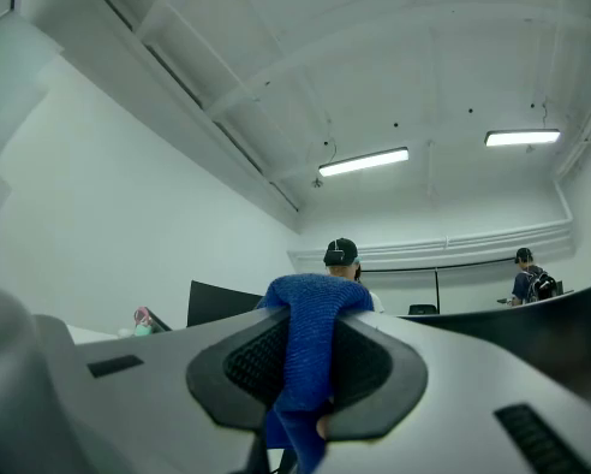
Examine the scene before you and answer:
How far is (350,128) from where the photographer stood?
2204 mm

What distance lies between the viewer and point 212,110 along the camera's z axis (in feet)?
6.76

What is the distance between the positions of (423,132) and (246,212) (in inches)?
106.67

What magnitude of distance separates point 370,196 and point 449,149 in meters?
1.56

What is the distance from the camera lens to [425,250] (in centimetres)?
236.8

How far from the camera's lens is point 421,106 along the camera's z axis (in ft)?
5.36

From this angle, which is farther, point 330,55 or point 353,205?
point 353,205

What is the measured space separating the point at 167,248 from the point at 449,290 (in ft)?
12.86

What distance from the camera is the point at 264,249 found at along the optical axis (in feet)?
9.41

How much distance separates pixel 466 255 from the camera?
210.1 cm

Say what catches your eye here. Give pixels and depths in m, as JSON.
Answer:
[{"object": "blue cloth", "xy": [309, 343], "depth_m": 0.088}]

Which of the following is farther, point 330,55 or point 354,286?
point 330,55

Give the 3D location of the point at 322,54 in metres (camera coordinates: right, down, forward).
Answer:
(0.235, -1.809, 1.294)

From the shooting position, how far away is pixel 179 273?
1705 millimetres

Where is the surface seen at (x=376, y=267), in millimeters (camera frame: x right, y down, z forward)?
(1429, 564, 3037)

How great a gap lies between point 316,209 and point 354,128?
1894mm

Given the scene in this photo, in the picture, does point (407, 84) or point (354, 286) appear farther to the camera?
point (407, 84)

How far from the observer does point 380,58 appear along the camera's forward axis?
1.28 meters
